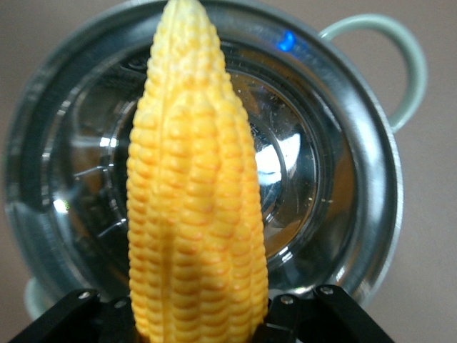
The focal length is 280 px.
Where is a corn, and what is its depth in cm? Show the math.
Position in the image: (196, 194)
Opposite edges: (127, 174), (256, 169)
Size in pixels = √((256 - 127)² + (174 - 169)²) = 129 px
Physical size ≈ 4.2 cm
Distance from the camera = focal length · physical size / size in pixels = 280 · 4.2 / 129 = 9.1 cm
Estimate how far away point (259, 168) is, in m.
0.275
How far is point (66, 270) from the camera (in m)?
0.178
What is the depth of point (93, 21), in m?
0.154
